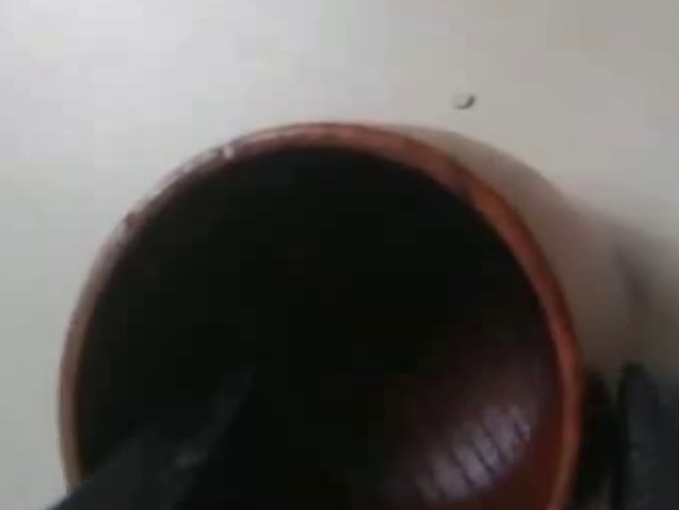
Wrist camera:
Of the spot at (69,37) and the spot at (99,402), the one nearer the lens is the spot at (99,402).
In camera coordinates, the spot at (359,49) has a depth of 205mm.
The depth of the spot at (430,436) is 175mm.
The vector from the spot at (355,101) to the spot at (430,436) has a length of 71mm.
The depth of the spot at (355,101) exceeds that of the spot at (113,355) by 69mm.
